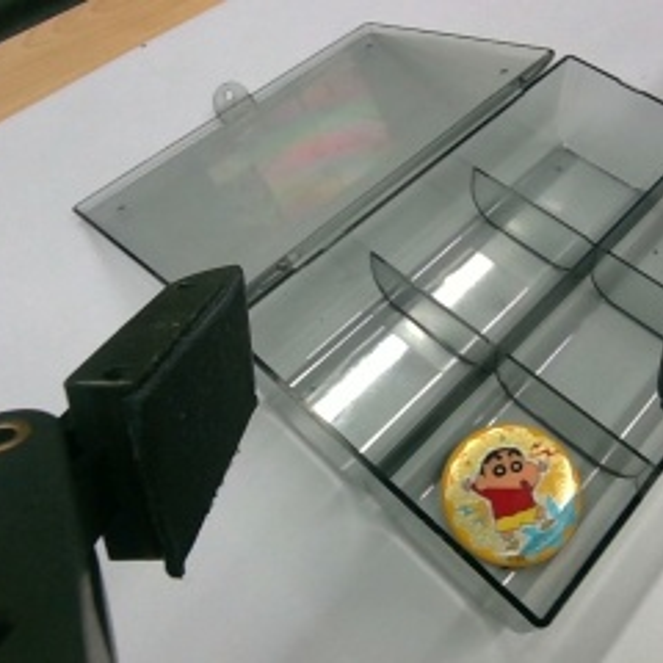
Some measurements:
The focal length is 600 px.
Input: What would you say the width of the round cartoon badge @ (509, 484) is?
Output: 42 mm or so.
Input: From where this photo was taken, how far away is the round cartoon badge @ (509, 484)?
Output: Depth: 189 mm.
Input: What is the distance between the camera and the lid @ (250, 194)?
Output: 271 mm.
